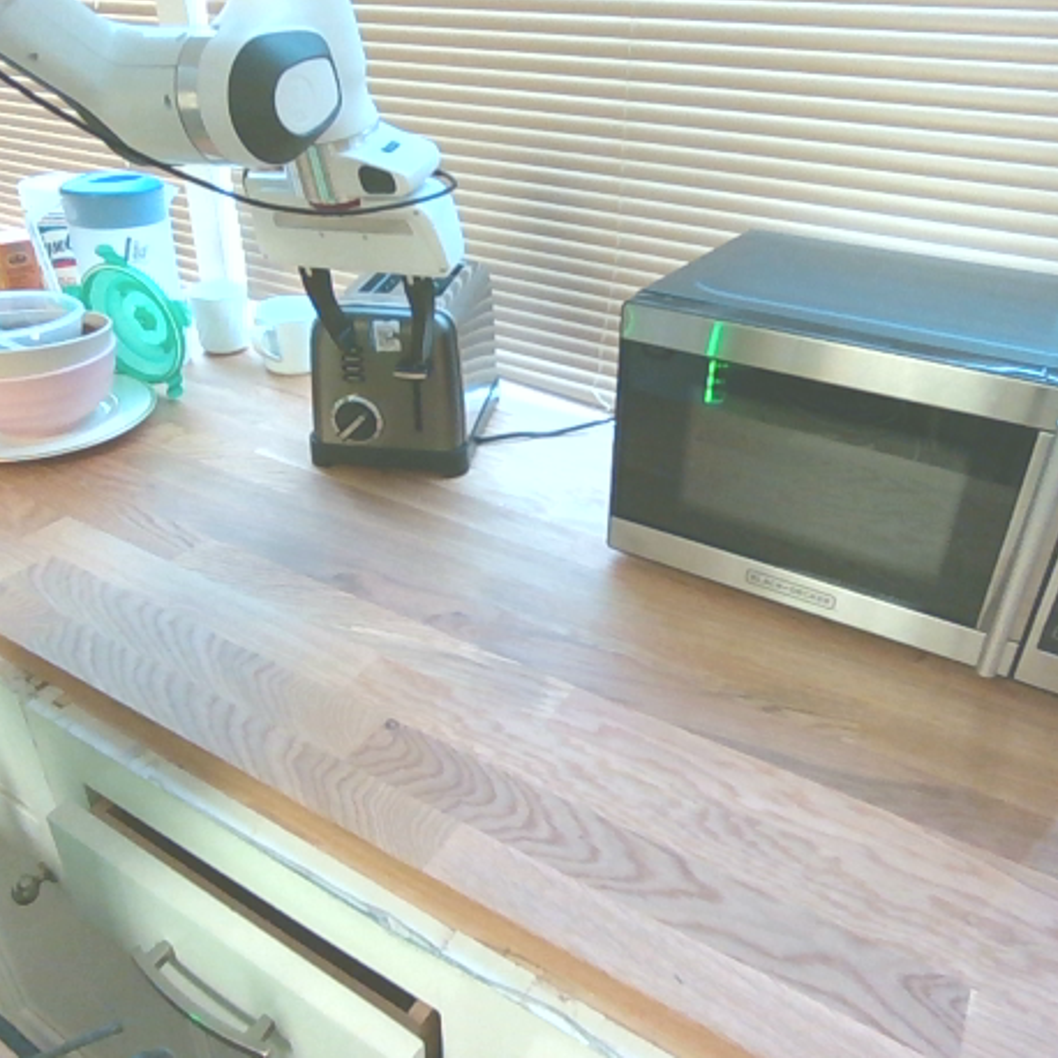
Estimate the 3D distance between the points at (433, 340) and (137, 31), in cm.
34.1
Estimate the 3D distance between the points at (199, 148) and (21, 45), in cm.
12.0
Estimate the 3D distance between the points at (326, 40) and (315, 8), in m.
0.03
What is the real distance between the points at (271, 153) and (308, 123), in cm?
3.5
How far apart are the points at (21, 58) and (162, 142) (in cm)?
9.9
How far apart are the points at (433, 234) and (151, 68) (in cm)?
23.4
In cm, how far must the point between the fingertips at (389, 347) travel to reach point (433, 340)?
5.1
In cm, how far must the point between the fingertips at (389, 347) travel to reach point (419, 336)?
5.3
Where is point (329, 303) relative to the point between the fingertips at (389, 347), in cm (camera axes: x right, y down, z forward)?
-5.3, -3.7, -2.5
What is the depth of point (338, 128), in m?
0.71
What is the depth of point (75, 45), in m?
0.61
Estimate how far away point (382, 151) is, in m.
0.73
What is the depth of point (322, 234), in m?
0.81
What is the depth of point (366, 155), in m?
0.72
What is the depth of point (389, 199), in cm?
74.3
